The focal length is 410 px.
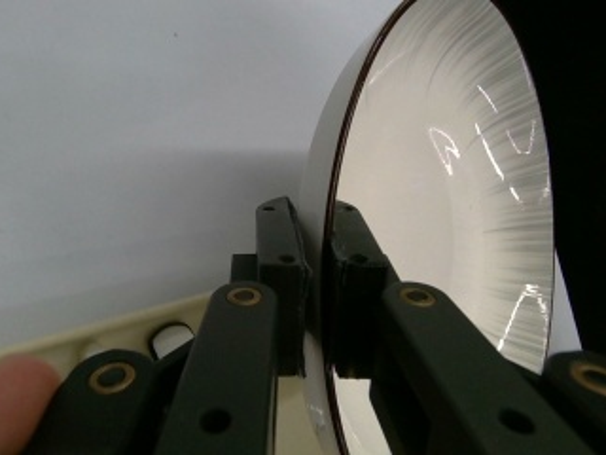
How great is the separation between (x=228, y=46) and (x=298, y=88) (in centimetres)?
4.8

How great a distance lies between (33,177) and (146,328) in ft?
0.21

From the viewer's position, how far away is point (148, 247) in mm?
152

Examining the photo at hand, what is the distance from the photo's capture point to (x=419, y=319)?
70mm

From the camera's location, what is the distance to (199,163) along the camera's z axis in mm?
174

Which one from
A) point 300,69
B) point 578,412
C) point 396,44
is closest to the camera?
point 578,412

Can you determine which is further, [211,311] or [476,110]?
[476,110]

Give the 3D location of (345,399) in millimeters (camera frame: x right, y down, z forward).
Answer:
(14, 56, 136)

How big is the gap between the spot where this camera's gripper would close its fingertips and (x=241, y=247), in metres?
0.08

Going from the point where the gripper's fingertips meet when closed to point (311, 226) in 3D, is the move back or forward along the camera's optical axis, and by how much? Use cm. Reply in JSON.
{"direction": "back", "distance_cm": 1.8}

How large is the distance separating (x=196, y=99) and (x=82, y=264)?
0.286ft

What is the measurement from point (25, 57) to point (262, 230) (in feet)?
0.35

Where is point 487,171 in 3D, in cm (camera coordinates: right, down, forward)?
(8.7, -2.7, 20.4)

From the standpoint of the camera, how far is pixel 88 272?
0.441ft

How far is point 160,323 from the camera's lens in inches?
5.70

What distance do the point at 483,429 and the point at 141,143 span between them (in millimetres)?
147

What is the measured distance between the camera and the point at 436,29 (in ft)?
0.50

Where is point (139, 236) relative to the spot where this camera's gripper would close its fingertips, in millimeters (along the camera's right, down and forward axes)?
(-61, 1, 38)

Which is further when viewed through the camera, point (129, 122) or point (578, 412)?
point (129, 122)

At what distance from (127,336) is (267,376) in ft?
0.32

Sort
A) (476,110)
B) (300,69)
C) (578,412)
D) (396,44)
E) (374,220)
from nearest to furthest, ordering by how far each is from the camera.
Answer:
(578,412)
(396,44)
(374,220)
(476,110)
(300,69)

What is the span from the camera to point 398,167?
178mm

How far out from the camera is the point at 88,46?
0.478ft

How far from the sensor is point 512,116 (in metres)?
0.20

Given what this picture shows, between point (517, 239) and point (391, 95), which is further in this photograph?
point (517, 239)

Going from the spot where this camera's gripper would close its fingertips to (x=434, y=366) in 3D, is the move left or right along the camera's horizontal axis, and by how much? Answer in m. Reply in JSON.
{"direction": "right", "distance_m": 0.019}

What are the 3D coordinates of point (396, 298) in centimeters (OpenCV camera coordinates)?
(1.6, 1.3, 7.4)
